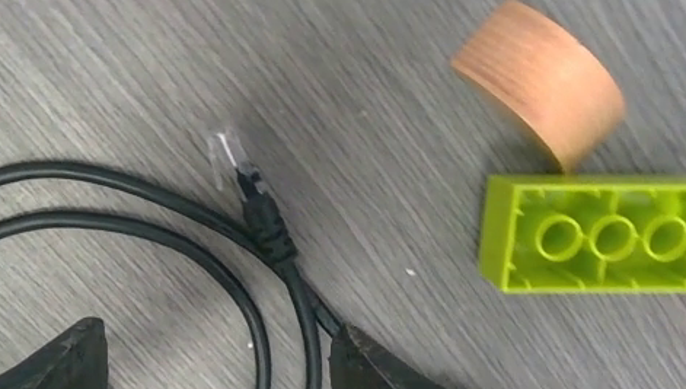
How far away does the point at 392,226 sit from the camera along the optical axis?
206 mm

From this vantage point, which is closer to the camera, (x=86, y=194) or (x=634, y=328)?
(x=86, y=194)

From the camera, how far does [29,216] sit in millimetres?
180

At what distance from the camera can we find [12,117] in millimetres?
177

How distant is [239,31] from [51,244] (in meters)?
0.087

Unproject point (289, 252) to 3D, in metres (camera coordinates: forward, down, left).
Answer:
(0.193, 0.018, 0.017)

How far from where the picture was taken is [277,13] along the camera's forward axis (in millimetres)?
187

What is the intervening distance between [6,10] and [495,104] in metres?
0.146

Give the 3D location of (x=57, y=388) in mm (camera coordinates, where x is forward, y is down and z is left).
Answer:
(94, 31, 46)

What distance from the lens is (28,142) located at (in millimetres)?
179

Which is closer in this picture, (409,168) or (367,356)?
(367,356)

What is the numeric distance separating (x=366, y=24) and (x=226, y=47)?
0.041 metres

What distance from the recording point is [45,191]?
0.599ft

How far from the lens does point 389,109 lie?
7.81 inches

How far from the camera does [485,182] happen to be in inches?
8.24

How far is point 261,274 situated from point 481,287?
0.238 ft

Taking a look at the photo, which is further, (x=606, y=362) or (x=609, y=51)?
(x=606, y=362)

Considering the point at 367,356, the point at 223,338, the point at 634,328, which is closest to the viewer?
the point at 367,356

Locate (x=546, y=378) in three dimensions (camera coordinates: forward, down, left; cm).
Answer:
(22.8, 6.4, -7.0)

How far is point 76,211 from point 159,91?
45 mm

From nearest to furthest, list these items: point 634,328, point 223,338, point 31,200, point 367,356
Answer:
point 367,356 < point 31,200 < point 223,338 < point 634,328

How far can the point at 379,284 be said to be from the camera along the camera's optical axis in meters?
0.209

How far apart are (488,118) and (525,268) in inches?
1.83
